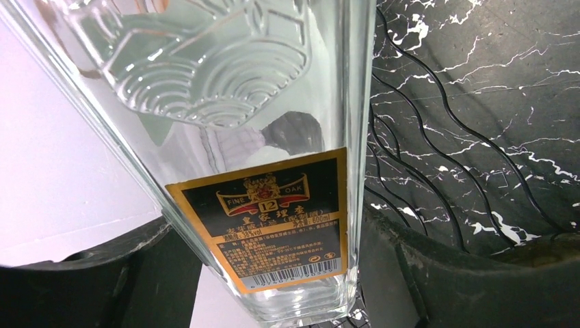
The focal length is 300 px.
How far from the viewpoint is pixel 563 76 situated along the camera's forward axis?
7.77 inches

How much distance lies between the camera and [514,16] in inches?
8.30

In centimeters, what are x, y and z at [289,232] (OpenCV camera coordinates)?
(0.2, 2.1, 9.5)

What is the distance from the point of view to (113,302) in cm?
6.5

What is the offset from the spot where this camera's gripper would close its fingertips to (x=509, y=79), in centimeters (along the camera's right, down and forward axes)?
(17.5, -8.5, 7.4)

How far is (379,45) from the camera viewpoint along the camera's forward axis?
0.315m

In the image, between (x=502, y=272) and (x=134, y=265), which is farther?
(x=134, y=265)

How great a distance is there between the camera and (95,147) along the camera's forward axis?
51.3 cm

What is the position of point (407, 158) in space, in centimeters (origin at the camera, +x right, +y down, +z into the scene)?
(13.5, -0.9, 32.2)

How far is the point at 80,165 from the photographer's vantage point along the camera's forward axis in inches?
19.86

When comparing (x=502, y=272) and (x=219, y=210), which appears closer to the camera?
(x=502, y=272)

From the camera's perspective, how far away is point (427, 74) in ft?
0.914

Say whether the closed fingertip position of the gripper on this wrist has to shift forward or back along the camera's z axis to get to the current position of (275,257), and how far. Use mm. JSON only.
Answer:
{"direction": "back", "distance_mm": 46}

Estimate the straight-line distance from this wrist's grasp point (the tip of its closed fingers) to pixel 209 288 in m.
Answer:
0.564

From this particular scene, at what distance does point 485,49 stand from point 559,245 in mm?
159

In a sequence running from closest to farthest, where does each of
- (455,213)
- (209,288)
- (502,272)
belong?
(502,272)
(455,213)
(209,288)

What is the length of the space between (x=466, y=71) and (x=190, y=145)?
26.2cm

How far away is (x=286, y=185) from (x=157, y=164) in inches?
1.33

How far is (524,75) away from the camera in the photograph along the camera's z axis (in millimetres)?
215

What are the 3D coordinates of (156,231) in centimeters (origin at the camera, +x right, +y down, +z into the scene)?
(-4.2, 2.1, 9.6)

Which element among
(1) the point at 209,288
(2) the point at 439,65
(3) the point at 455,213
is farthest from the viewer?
(1) the point at 209,288

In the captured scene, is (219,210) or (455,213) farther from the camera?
(455,213)

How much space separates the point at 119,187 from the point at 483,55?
56.6 centimetres

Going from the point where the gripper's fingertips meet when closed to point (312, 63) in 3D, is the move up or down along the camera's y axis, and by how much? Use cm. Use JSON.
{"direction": "up", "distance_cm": 4.0}

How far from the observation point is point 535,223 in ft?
0.766

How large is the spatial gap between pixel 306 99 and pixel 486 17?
24.0 cm
